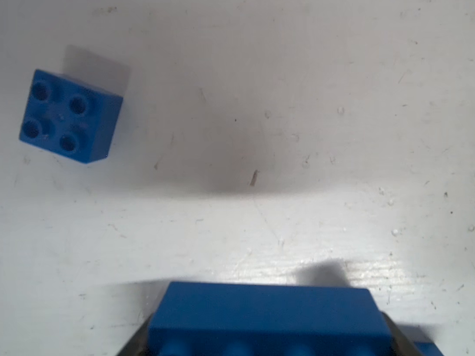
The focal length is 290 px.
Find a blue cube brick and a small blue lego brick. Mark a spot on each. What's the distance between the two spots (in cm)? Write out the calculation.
Blue cube brick: at (266, 354), depth ≈ 7.5 cm
Small blue lego brick: at (72, 112), depth ≈ 12.6 cm
Offset across the image ≈ 10.6 cm
Depth offset = 12.6 − 7.5 = 5.1 cm
Total distance = √(offset across the image² + depth offset²) = √(10.6² + 5.1²) = 11.8 cm
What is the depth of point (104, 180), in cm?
15.3
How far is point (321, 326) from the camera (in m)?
0.078
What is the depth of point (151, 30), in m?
0.144
